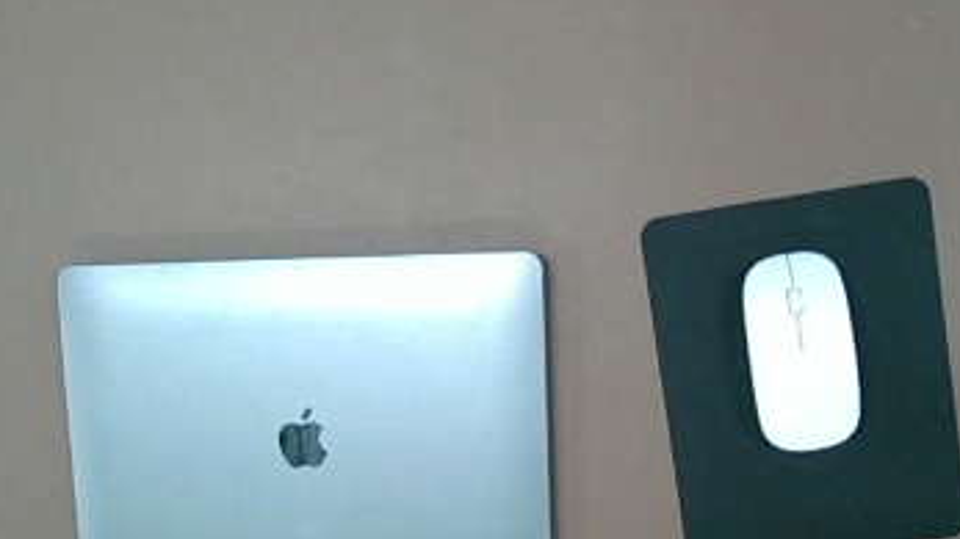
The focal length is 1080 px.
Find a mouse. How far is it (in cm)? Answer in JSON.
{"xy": [795, 297], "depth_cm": 59.6}
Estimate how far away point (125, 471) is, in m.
0.674
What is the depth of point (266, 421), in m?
0.658
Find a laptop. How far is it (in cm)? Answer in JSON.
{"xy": [311, 429], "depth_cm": 65.5}
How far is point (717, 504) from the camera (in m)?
0.638
